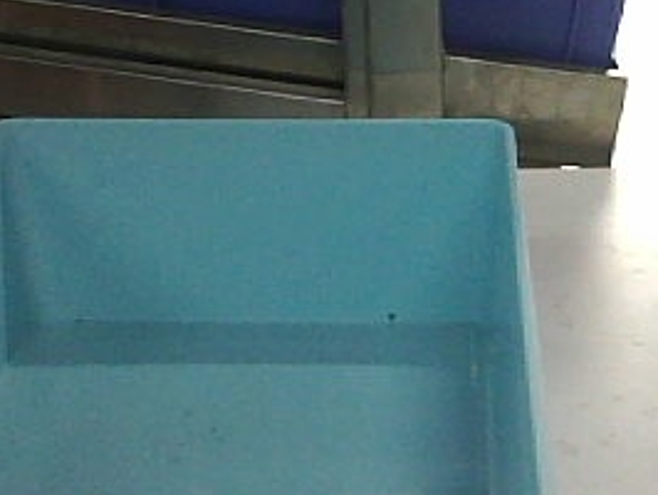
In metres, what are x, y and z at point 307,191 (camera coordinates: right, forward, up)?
(-0.010, 0.573, 0.026)

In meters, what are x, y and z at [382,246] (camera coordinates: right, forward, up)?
(0.025, 0.579, 0.001)

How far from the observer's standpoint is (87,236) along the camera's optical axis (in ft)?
1.940

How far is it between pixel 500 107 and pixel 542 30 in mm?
61

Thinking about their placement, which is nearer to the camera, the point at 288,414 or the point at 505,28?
the point at 288,414

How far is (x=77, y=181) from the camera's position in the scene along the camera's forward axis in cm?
58.2

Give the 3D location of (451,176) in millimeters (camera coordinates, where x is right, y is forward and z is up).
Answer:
(56, 564, 33)

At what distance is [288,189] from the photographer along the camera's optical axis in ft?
1.880

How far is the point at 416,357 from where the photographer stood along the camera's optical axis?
1.850ft

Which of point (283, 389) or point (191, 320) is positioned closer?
point (283, 389)

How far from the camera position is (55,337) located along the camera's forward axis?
1.944 feet

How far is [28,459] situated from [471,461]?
0.178 m

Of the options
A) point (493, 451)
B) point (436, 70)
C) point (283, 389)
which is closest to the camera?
point (493, 451)

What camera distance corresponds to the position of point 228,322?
1.969 feet

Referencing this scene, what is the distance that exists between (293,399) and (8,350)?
0.453ft

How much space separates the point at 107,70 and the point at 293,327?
305mm

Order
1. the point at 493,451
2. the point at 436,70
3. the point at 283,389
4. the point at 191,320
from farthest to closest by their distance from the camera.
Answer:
1. the point at 436,70
2. the point at 191,320
3. the point at 283,389
4. the point at 493,451

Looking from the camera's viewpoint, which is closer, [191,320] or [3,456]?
[3,456]

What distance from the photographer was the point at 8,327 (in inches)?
22.72

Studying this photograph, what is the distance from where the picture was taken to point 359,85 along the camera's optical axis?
0.798m

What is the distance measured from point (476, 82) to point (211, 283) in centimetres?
31.5

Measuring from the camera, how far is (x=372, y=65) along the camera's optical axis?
79.0 cm

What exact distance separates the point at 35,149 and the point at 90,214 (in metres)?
0.038
